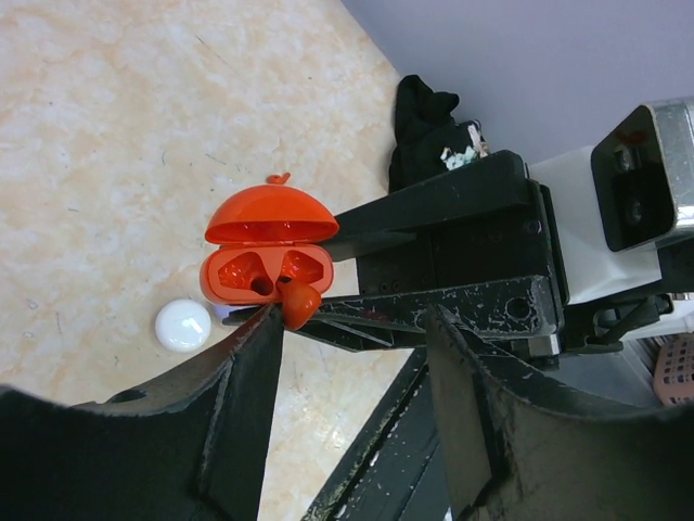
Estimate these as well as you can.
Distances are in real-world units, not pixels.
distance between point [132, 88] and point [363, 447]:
18.3 inches
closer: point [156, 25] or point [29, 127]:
point [29, 127]
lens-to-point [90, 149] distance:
16.1 inches
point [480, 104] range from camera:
27.8 inches
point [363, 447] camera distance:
18.4 inches
